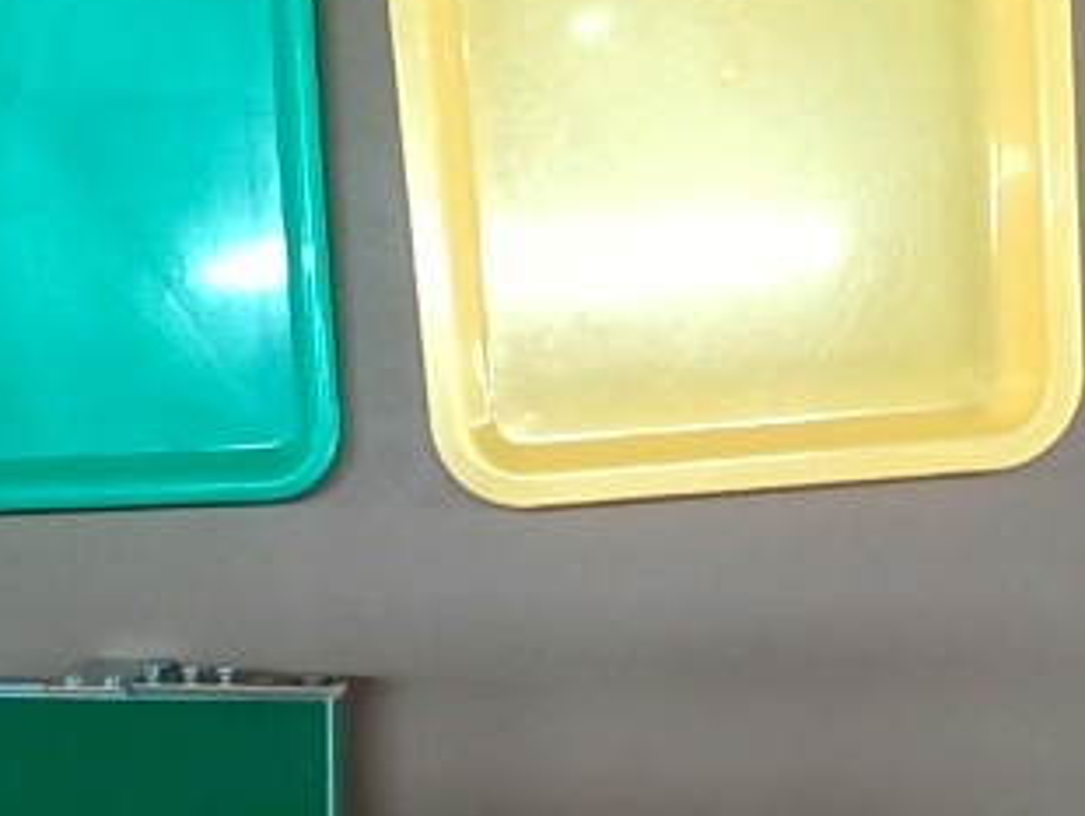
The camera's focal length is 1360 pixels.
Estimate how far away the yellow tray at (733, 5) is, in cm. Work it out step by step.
Actual size: about 26.5 cm
Edges: (405, 130), (1073, 107)
Apparent size = sqrt((1073 - 405)^2 + (130 - 107)^2) = 668 px
Depth = focal length * actual size / apparent size = 1360 * 26.5 / 668 = 54.0 cm
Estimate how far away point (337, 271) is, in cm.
56.5
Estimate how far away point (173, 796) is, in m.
0.527
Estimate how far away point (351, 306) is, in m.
0.567
